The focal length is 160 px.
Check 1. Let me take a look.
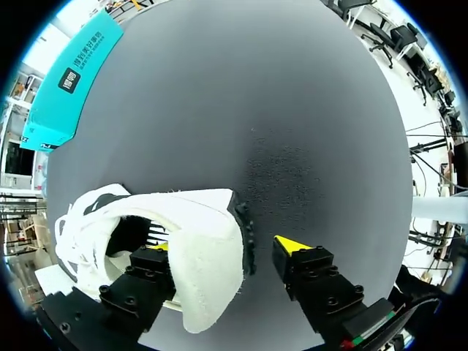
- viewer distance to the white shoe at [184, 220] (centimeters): 7.8
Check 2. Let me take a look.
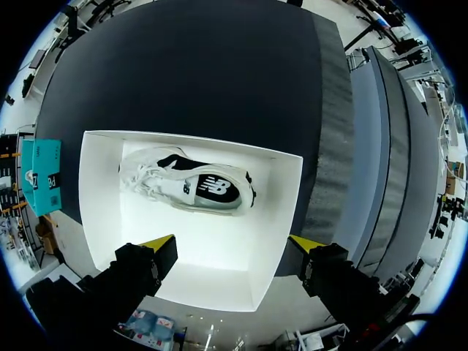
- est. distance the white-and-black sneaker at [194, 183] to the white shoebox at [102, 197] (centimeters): 23.7
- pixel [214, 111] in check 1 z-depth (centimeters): 16.8
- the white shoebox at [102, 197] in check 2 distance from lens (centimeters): 25.9
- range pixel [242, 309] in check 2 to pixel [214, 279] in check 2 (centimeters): 10.7
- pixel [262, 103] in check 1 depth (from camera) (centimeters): 16.3
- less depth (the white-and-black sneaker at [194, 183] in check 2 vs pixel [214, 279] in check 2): white-and-black sneaker at [194, 183] in check 2
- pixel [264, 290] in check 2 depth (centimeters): 22.3
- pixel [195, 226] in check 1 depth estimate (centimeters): 7.7
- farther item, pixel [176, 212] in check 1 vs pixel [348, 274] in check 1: pixel [348, 274] in check 1
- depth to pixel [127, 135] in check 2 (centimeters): 22.9
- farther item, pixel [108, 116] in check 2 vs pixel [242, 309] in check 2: pixel [108, 116] in check 2
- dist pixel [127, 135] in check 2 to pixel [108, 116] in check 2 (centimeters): 19.7
